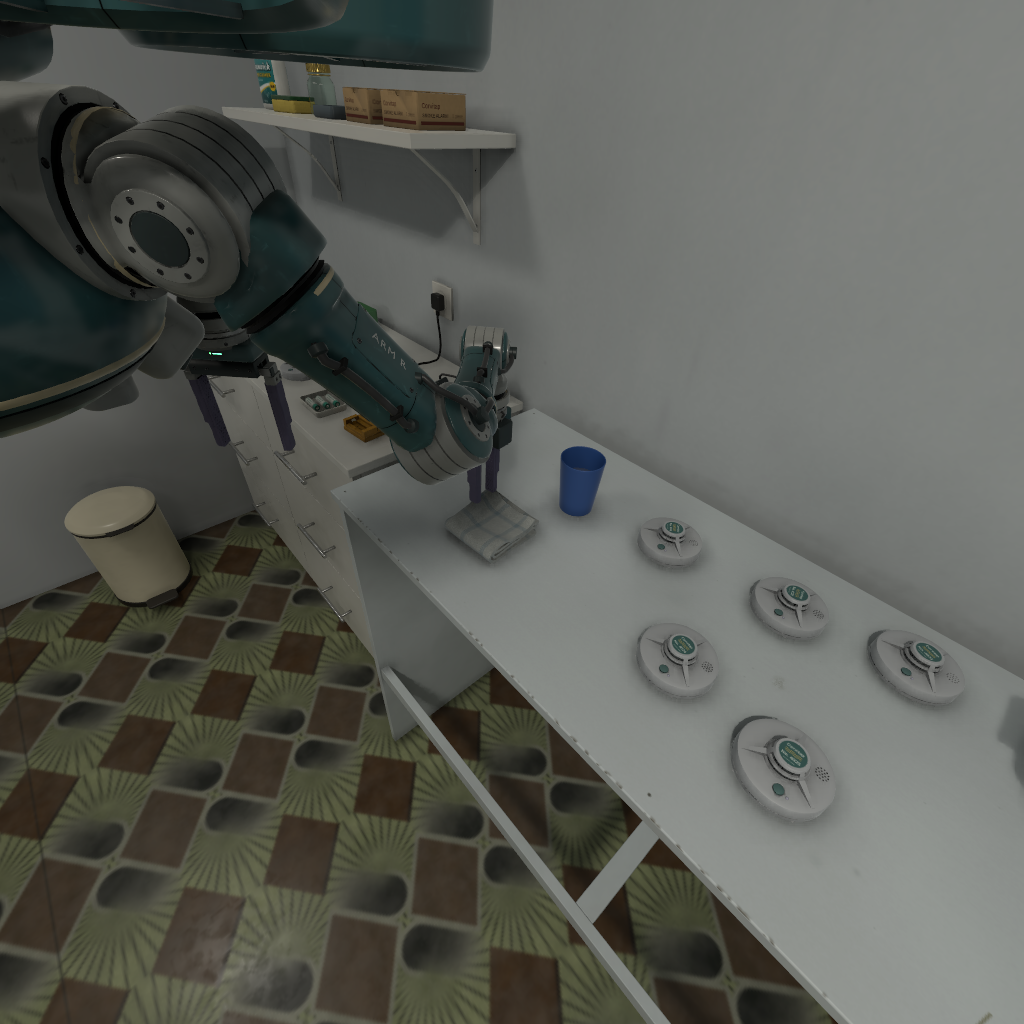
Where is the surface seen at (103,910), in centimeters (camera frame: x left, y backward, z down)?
(93.2, -112.4, 90.9)

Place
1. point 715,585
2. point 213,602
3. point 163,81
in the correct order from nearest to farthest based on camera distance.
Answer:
point 715,585, point 163,81, point 213,602

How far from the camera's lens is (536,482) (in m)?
0.91

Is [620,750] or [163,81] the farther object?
[163,81]

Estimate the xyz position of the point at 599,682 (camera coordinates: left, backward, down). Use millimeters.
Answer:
(-107, -601, 208)

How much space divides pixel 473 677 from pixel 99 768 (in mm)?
1049

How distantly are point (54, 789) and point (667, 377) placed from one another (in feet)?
6.04

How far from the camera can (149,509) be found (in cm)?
164.2

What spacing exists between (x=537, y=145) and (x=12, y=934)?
1.99 metres

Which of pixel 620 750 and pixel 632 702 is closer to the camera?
pixel 620 750

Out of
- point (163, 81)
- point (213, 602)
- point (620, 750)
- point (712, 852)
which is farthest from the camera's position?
point (213, 602)

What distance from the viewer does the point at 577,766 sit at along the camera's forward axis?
55.76 inches

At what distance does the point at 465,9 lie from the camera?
0.29 m

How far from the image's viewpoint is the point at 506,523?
0.79 m

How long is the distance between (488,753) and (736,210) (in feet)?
4.60

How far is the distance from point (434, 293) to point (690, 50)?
0.77 m

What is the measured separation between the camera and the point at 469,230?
113.9cm

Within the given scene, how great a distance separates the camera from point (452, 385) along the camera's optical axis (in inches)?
17.74

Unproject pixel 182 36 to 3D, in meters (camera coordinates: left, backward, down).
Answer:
(0.172, -0.257, -0.248)

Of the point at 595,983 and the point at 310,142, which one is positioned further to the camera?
the point at 310,142

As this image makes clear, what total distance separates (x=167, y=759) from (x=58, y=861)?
10.84 inches

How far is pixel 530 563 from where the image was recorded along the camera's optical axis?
0.75 metres

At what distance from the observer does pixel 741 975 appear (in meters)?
1.09
